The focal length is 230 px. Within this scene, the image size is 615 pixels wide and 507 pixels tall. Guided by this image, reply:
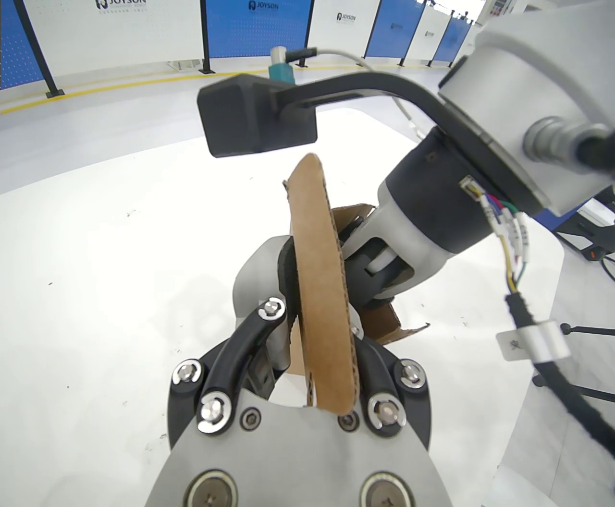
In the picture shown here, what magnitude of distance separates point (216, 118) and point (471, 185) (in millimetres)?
110

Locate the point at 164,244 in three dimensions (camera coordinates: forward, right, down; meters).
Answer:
(0.271, -0.161, -0.018)

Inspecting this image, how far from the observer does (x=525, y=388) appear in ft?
0.77

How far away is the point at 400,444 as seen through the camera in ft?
0.18

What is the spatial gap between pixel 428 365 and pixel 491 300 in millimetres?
151

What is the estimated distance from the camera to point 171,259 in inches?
10.24

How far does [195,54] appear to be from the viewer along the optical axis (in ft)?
7.22

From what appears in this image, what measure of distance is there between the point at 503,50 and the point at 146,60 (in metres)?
3.00

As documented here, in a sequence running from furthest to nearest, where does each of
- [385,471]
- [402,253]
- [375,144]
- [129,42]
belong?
[129,42] > [375,144] > [402,253] > [385,471]

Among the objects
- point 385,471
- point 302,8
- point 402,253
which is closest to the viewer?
point 385,471

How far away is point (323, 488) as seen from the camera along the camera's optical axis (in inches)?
1.91

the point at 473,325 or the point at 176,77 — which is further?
the point at 176,77

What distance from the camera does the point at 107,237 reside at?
26.1 cm

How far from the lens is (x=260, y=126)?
0.328ft

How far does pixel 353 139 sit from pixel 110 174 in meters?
0.46

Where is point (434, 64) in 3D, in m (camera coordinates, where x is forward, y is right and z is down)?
(4.351, 2.725, -3.938)

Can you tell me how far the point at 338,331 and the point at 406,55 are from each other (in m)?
5.62

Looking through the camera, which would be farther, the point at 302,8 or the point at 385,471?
the point at 302,8

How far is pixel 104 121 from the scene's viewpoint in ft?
4.97

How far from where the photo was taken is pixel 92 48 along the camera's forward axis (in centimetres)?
166.1

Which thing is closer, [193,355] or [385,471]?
[385,471]

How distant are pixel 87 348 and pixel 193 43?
306.5 centimetres

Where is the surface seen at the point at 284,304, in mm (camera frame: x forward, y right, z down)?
(89, -6, 17)
